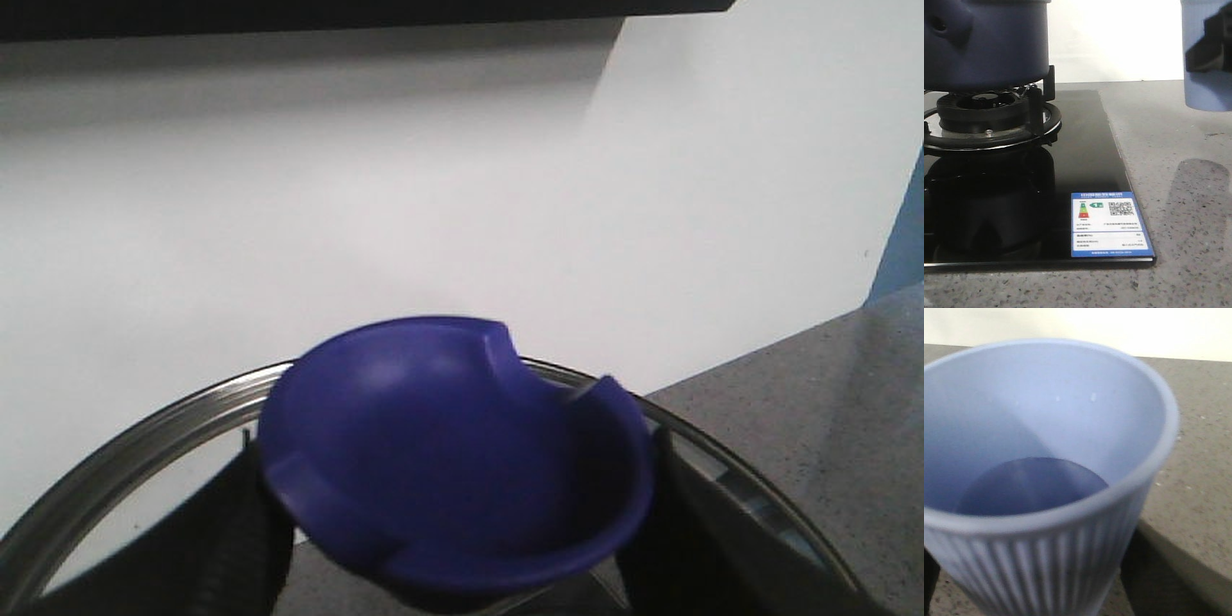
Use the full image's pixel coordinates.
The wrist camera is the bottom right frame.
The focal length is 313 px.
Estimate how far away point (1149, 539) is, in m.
0.09
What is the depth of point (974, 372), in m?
0.11
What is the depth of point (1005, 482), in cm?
13.5
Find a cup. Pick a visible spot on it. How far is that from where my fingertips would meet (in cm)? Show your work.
Where the fingertips would meet: at (1034, 540), depth ≈ 11.7 cm
Cup: at (1017, 436), depth ≈ 13.1 cm
Forward = object depth - fingertip depth = 13.1 - 11.7 = 1.4 cm
Right of the fingertips ≈ -0.7 cm
Down from the fingertips ≈ -4.0 cm
Total distance = sqrt(forward^2 + right^2 + down^2) = sqrt(1.4^2 + (-0.7)^2 + (-4.0)^2) = 4.3 cm
